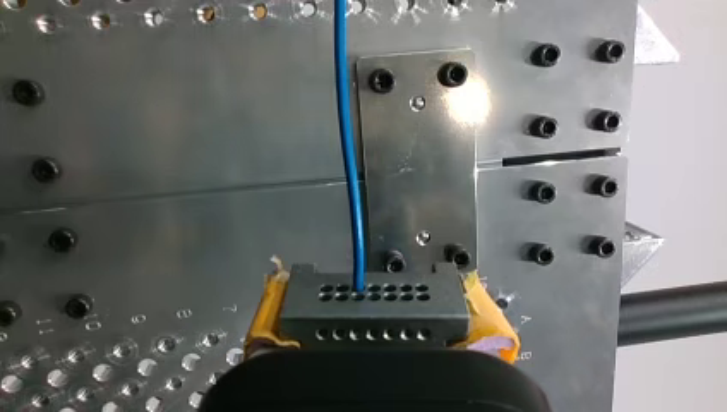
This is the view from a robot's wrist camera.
What depth does the camera see the surface at (x=204, y=304) at?
A: 23 cm
B: 4 cm
C: 7 cm
D: 13 cm

A

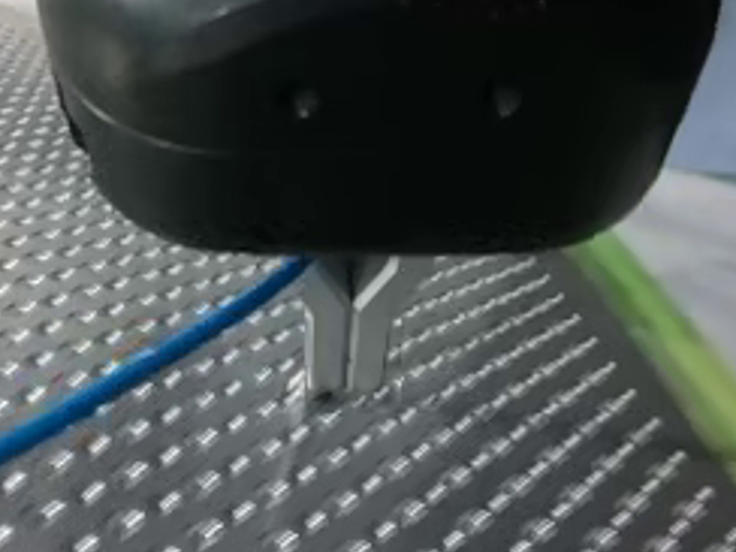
What depth does the camera see the surface at (x=538, y=502) at?
A: 11 cm
B: 45 cm
C: 18 cm
D: 28 cm

D

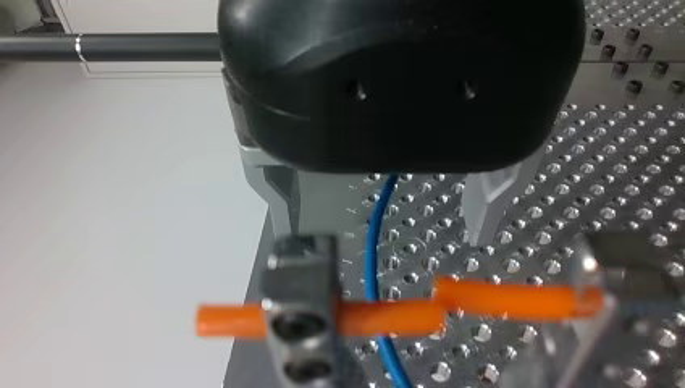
What depth does the camera see the surface at (x=159, y=84) at?
A: 63 cm
B: 39 cm
C: 164 cm
D: 101 cm

C

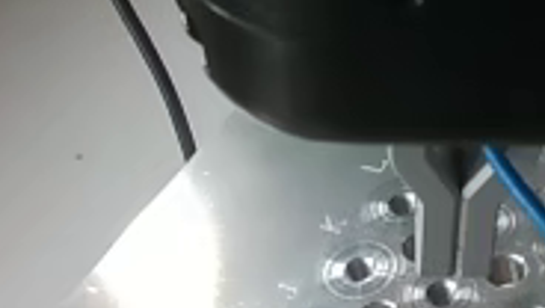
What depth does the camera see the surface at (x=353, y=250) at?
A: 20 cm
B: 45 cm
C: 30 cm
D: 13 cm

A

